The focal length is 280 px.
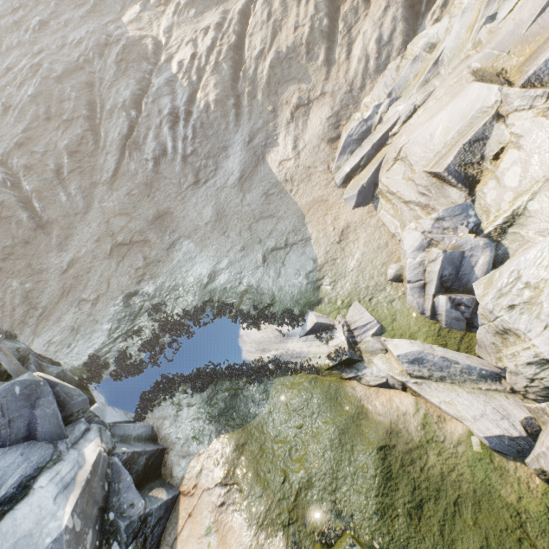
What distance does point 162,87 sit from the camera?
2864 centimetres

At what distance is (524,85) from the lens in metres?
11.1

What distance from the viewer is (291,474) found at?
28.9 ft

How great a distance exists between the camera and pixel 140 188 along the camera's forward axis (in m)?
24.6

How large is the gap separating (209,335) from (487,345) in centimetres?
1252

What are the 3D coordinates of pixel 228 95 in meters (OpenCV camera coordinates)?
(-4.29, -16.77, 25.96)

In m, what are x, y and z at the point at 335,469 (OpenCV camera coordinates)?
(1.85, 5.96, 8.46)

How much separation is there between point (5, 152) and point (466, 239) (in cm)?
4139

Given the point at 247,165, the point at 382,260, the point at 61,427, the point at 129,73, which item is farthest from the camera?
the point at 129,73

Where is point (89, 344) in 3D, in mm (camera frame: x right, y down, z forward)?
(-11869, 4498, 17724)

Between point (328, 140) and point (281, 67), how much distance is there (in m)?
10.2

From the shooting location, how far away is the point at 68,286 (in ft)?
69.2

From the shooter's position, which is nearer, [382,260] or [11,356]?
[11,356]

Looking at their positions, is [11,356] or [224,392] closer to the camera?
[11,356]

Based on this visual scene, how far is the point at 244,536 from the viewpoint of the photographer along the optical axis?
25.5 ft

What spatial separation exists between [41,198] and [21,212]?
2022 mm

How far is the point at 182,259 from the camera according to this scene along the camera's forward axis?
20117 mm

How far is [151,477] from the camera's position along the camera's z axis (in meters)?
10.1

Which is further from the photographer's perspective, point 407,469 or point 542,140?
point 542,140

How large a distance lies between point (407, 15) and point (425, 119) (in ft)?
44.3

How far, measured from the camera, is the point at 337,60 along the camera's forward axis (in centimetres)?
2298

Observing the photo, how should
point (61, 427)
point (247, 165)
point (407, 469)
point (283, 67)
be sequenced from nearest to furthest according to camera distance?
point (407, 469) < point (61, 427) < point (247, 165) < point (283, 67)

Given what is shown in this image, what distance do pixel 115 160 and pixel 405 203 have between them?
85.6ft
